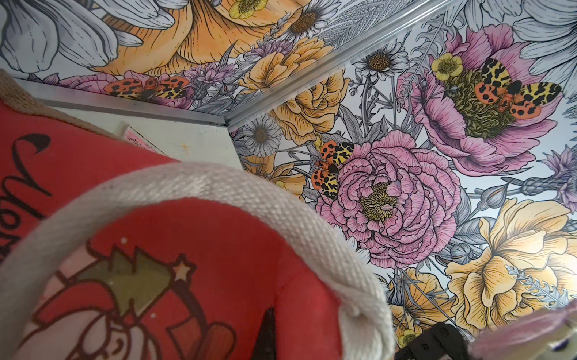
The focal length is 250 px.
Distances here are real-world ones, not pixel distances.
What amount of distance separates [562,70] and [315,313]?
2.563 ft

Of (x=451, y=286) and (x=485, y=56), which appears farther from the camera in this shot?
(x=451, y=286)

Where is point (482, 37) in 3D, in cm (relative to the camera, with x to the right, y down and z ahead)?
(43.7, -30.1, 57.1)

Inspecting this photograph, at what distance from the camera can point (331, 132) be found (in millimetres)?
691

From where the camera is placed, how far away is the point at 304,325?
0.241ft

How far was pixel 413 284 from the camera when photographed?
684 mm

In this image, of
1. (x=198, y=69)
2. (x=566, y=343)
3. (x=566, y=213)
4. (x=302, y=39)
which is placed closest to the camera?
(x=566, y=343)

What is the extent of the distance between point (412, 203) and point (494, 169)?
0.629 ft

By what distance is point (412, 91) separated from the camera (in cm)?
62.5

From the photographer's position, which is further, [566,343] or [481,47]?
[481,47]

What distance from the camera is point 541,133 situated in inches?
22.25

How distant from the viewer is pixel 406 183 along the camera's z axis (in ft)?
2.153

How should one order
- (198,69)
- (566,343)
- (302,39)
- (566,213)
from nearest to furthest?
1. (566,343)
2. (198,69)
3. (302,39)
4. (566,213)

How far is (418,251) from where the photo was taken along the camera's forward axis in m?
0.669

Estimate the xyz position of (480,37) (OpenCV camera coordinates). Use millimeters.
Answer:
(433, -301, 573)

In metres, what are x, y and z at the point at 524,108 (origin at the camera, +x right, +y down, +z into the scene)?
(0.527, -0.150, 0.567)

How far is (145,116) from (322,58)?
434mm

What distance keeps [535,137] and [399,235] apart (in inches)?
14.13

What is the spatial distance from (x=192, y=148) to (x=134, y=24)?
0.804ft

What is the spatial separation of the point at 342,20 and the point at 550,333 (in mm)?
530

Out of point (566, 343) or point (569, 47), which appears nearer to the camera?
point (566, 343)

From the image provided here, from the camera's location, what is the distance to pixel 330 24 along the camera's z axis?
50.3 centimetres

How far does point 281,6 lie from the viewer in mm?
379
